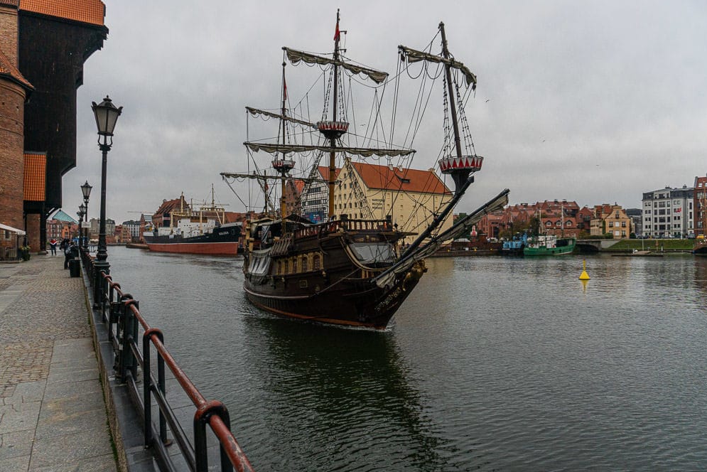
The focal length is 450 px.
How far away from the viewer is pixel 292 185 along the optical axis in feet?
124

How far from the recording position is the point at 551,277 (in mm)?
43725

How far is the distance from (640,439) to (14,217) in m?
46.4

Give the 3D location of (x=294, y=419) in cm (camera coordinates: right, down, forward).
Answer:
(-128, 397, 966)

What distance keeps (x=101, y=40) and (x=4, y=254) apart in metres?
29.2

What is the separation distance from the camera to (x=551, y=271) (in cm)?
5080

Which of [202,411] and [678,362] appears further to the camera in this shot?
[678,362]

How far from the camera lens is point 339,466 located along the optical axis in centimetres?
780

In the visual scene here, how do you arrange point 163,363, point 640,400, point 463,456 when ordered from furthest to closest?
point 640,400
point 463,456
point 163,363

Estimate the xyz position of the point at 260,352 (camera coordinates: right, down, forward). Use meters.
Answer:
(-3.16, 3.94, 15.15)

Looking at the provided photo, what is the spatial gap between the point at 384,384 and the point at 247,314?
12294mm

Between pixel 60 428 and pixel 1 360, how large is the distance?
405 cm

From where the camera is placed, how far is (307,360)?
14313 mm

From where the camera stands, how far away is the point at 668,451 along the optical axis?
332 inches

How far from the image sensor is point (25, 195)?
42.6 metres

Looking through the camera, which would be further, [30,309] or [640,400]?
[30,309]

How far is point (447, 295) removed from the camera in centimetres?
3039

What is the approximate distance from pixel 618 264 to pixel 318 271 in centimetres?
5986

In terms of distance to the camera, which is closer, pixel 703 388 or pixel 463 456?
pixel 463 456

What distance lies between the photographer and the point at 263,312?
76.0ft

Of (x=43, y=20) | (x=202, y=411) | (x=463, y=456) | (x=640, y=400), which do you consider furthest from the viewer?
(x=43, y=20)

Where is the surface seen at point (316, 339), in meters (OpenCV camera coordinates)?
(-1.41, 3.96, 17.09)

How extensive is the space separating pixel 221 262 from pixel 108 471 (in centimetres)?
6037
